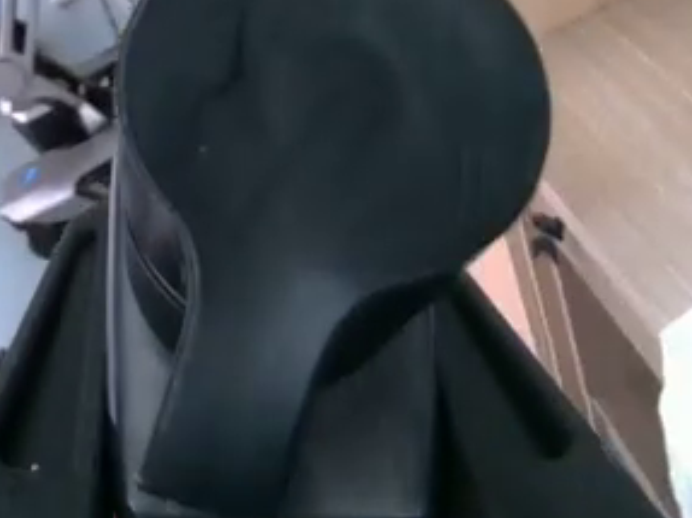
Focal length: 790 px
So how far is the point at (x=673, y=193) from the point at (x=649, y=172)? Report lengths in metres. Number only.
0.029
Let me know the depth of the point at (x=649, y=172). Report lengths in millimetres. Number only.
701
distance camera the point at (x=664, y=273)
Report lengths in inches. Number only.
25.3
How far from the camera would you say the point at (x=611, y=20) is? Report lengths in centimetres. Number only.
82.1
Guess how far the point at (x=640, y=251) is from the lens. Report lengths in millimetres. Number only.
660
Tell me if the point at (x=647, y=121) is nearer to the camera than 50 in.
Yes.
